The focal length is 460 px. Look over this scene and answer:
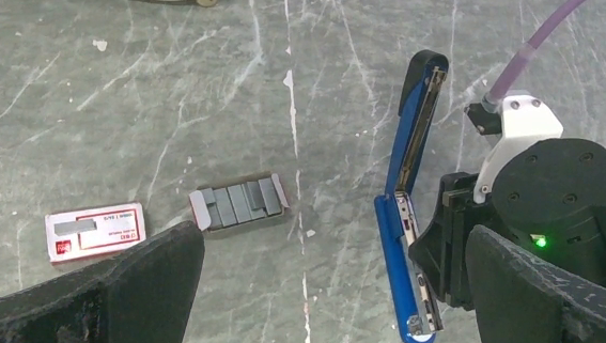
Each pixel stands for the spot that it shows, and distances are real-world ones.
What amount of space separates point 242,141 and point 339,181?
4.07 inches

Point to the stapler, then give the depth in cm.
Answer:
(410, 186), 45.0 cm

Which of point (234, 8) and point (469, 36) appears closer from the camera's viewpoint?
point (234, 8)

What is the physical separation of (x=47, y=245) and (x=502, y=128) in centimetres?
34.8

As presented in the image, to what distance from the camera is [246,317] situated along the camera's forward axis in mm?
396

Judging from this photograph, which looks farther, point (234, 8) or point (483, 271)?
point (234, 8)

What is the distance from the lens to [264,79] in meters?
0.483

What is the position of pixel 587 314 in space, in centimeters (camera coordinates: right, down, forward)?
(4.8, 2.4, 7.2)

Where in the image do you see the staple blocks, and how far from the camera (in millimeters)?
(239,203), 423 millimeters

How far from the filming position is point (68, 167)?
1.315 feet

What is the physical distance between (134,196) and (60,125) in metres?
0.086

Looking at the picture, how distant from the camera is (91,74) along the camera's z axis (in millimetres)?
434

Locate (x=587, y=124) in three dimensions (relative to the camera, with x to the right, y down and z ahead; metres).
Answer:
(0.400, -0.067, 0.609)

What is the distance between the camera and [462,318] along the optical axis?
45.1cm

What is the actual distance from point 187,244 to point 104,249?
0.264 m

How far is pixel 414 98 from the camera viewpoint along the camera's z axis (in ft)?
1.299

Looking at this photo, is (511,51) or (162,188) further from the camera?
(511,51)

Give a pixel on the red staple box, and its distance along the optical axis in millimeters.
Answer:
(95,232), 373 millimeters

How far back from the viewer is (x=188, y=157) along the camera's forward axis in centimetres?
43.2

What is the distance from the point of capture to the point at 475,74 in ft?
1.892

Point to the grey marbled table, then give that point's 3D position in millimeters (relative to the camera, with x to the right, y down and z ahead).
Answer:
(167,111), at (-124, -55, 442)
